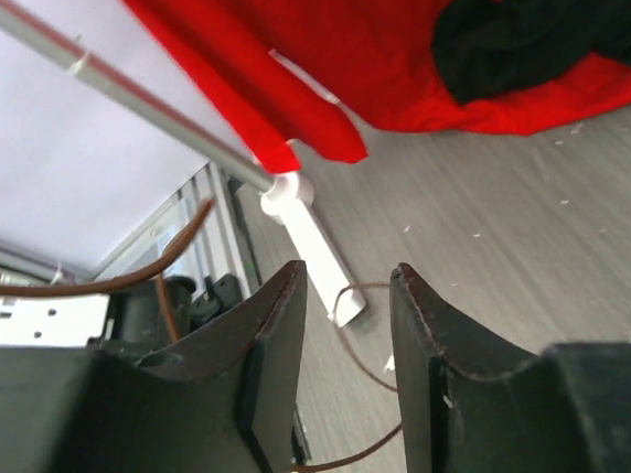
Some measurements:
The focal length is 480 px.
Input: Approach-axis distance from fingertips to the red garment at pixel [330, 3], please. Answer in a sentence.
Output: Measured along the approach axis, the fingertips are short of the red garment by 10.4 in.
Input: Quick one: lateral offset from the jaws to the red garment? Answer in a sentence.
Output: In the left-right direction, the red garment is displaced from the claw by 0.6 in left.
